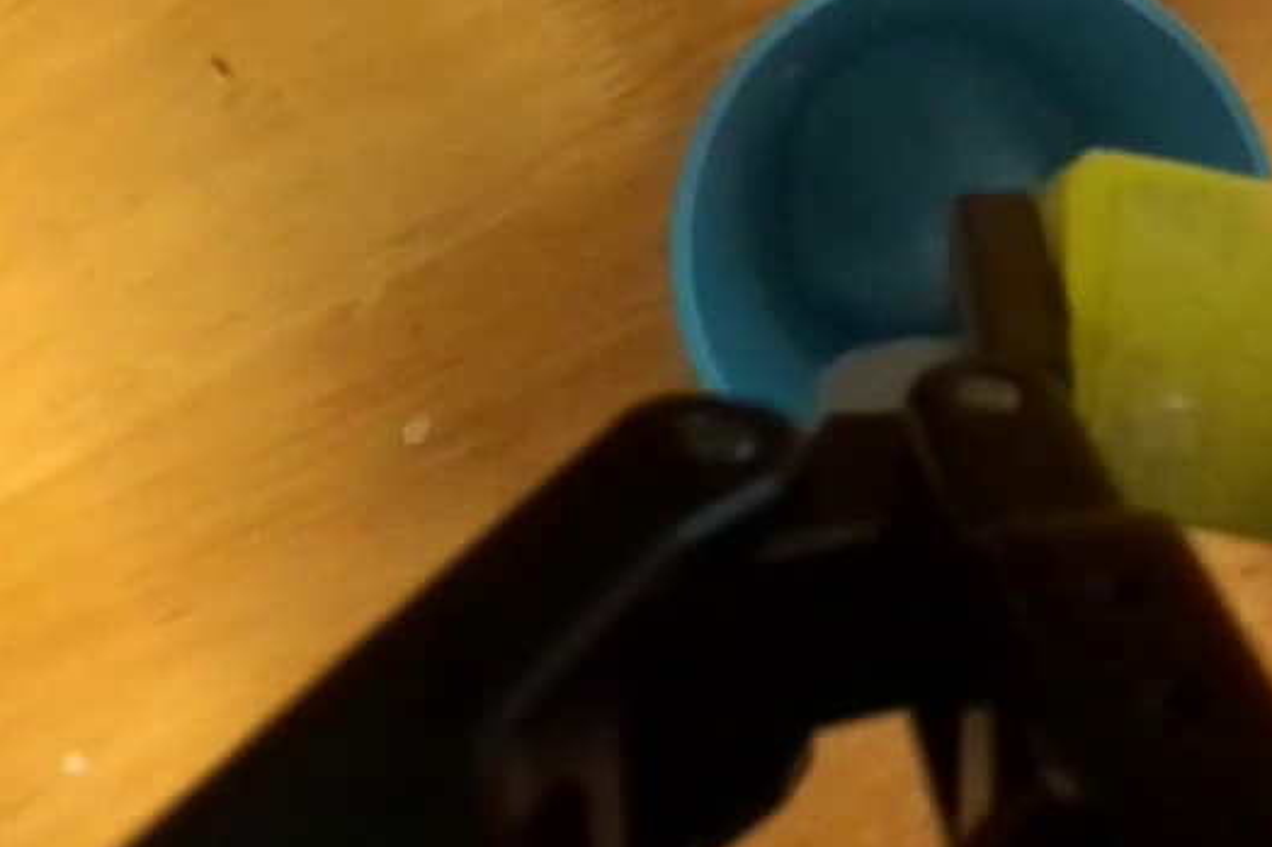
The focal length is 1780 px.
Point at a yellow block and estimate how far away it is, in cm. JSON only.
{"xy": [1256, 404], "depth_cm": 14.8}
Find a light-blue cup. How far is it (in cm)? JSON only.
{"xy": [831, 188], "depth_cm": 30.9}
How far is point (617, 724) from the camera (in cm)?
10.0
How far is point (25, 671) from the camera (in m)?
0.331
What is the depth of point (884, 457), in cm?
12.7
